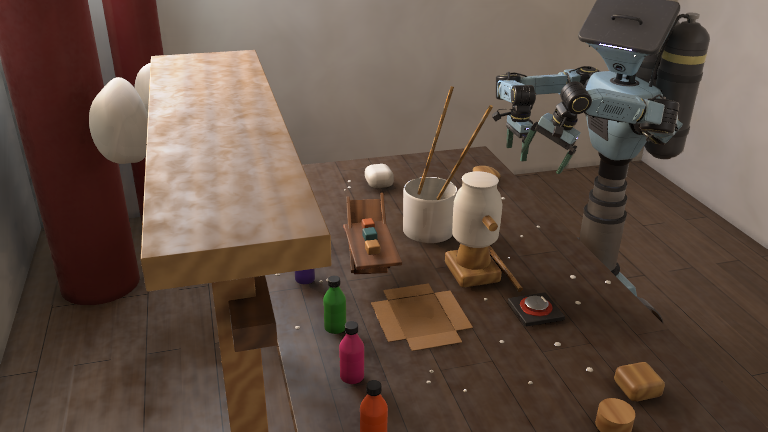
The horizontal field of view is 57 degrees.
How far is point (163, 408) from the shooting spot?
2.663 metres

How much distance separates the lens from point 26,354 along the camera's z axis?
115.09 inches

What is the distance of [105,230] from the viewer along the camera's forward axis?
10.163 feet

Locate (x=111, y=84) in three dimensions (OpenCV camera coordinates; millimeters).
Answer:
(-1017, -491, 2620)

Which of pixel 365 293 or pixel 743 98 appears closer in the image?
pixel 365 293

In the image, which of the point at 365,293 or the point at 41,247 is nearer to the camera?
the point at 365,293

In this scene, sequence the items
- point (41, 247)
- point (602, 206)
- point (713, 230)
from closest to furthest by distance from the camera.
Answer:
point (602, 206) < point (41, 247) < point (713, 230)

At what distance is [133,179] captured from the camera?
3.837 meters

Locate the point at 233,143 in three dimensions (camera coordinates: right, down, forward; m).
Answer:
(-0.254, -0.122, 1.186)

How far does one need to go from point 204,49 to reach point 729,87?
283.6cm

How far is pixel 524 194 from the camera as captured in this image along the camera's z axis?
102.83 inches

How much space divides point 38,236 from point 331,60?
1.828 meters

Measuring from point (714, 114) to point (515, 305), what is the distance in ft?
8.711

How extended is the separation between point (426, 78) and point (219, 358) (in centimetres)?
199.2

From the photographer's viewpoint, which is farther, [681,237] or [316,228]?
[681,237]

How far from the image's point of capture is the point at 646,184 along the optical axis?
14.424ft

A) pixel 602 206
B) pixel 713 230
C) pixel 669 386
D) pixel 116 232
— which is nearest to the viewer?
pixel 669 386

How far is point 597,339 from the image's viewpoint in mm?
1875

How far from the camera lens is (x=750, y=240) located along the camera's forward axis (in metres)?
3.810

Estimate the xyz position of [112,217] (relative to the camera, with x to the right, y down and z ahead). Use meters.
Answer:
(-1.202, 0.007, 3.108)

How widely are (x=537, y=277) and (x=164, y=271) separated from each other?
145.5 cm

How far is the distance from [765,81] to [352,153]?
2229 millimetres

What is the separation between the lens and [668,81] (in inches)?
95.29
